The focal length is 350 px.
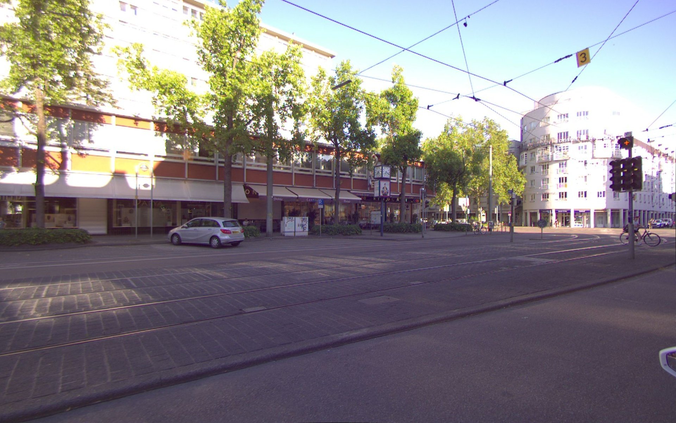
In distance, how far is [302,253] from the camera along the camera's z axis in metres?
12.7

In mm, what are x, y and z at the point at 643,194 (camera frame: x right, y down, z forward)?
(66373, -4163, 75893)

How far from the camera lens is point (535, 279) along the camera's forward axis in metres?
7.68

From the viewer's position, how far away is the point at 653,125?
1635 cm

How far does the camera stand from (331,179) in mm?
33724

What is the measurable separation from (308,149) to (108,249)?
1963 cm

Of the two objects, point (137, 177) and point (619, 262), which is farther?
point (137, 177)

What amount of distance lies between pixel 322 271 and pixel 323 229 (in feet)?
61.7

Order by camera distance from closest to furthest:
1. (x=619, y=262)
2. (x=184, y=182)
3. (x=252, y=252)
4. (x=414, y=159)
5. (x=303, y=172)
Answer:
(x=619, y=262)
(x=252, y=252)
(x=184, y=182)
(x=303, y=172)
(x=414, y=159)

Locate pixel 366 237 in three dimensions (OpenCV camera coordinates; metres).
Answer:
(1.88, 1.61, 25.26)

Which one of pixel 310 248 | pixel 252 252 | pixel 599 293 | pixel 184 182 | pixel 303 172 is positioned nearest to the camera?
pixel 599 293

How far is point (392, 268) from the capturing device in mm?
8883

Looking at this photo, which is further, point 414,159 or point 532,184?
point 532,184

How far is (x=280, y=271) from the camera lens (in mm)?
8545

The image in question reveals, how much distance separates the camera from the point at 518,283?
23.4ft

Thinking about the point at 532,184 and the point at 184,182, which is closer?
the point at 184,182

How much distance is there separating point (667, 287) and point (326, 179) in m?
27.7

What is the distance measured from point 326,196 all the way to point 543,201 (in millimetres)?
56300

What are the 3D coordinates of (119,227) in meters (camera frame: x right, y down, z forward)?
(-15.76, 0.95, 24.68)

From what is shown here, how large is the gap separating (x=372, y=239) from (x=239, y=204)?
509 inches

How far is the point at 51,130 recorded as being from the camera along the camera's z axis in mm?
21051

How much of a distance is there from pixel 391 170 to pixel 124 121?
70.7 ft

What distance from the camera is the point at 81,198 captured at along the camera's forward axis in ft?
77.1
